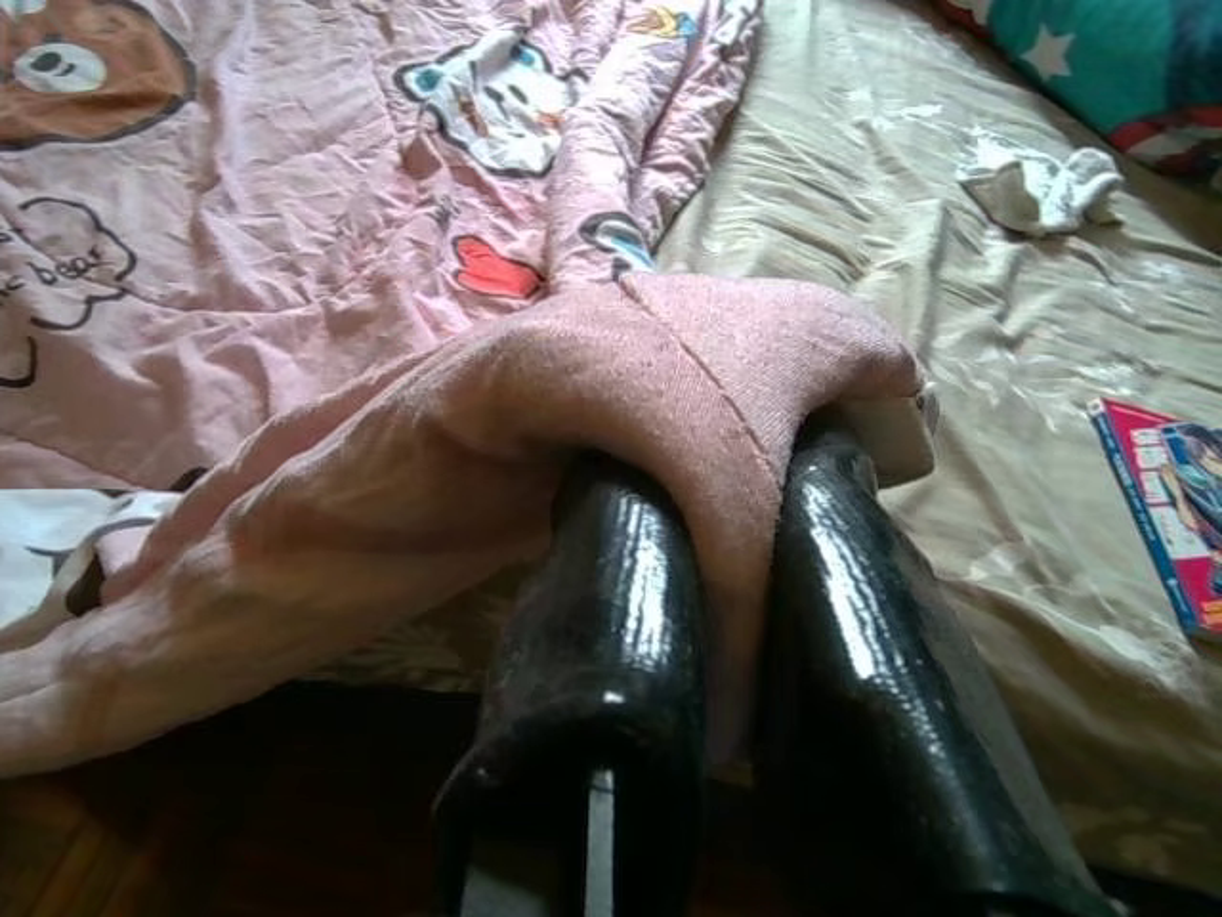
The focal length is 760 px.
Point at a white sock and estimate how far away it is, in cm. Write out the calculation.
Position in the image: (1039, 188)
Opposite edges: (956, 176), (1108, 199)
Span in pixels = √((1108 - 956)² + (199 - 176)²) = 154 px
True span ≈ 16.1 cm
Distance = focal length × true span / span in pixels = 760 × 16.1 / 154 = 79.5 cm
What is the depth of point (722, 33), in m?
0.73
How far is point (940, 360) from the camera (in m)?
0.59
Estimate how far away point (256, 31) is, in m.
0.61
